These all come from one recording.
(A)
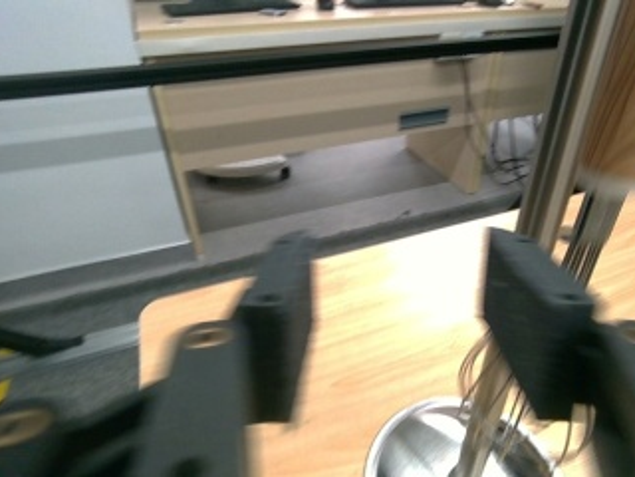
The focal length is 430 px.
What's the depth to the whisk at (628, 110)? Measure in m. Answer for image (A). 0.141
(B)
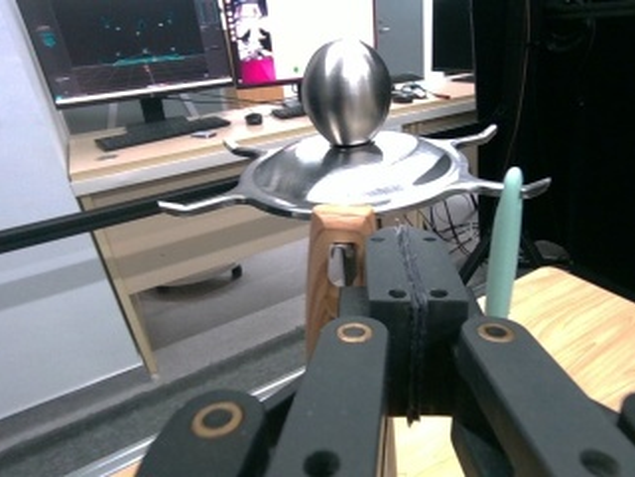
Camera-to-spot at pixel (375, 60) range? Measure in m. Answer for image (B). 0.143
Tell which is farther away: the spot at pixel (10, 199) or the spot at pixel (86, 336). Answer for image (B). spot at pixel (86, 336)
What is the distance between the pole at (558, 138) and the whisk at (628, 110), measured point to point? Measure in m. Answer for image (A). 0.023
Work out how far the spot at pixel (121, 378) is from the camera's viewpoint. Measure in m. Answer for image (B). 1.456
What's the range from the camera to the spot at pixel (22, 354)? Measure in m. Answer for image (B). 1.304
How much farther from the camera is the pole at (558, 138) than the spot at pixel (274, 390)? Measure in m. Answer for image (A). 0.073
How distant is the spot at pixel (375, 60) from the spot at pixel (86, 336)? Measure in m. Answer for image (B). 1.462
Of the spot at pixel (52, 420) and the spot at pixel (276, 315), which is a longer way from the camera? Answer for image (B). spot at pixel (276, 315)
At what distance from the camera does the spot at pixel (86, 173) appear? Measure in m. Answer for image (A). 1.279
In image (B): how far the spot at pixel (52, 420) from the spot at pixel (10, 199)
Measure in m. 0.697
